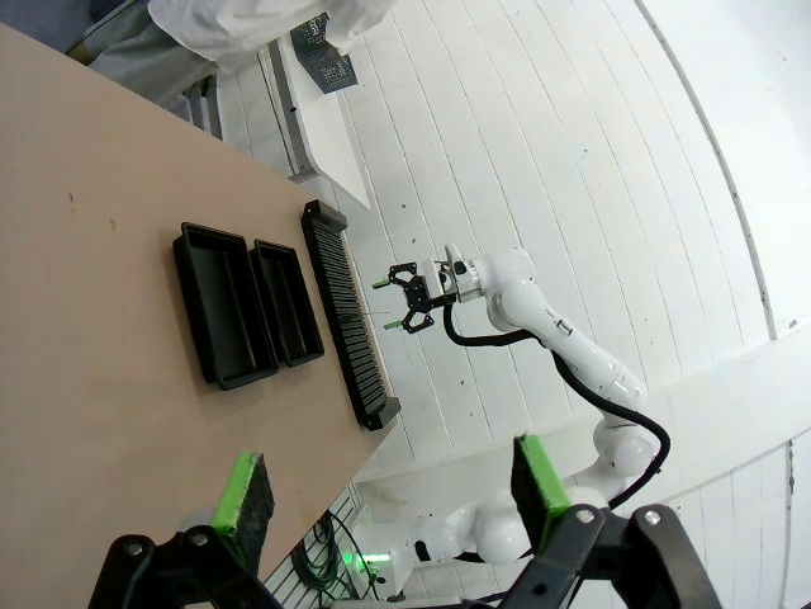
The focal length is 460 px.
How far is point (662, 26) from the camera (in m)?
1.831
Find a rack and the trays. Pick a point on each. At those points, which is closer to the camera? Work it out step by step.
Rack: pixel (345, 316), depth ≈ 95.0 cm
Trays: pixel (226, 306), depth ≈ 55.3 cm
Compare the depths: 55.3 < 95.0
Closer: trays
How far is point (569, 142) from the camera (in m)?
1.982
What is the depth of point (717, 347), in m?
1.795
